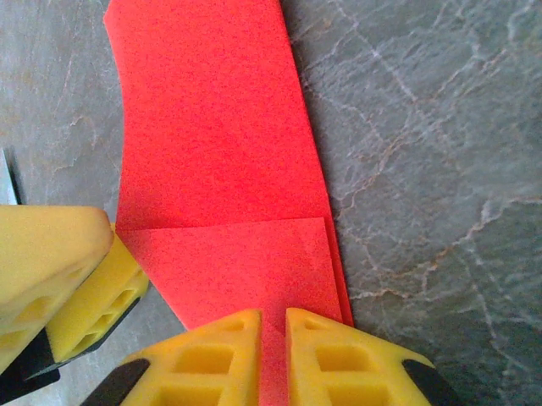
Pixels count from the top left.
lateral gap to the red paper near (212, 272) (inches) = 0.8 to the left
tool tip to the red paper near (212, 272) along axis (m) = 0.017
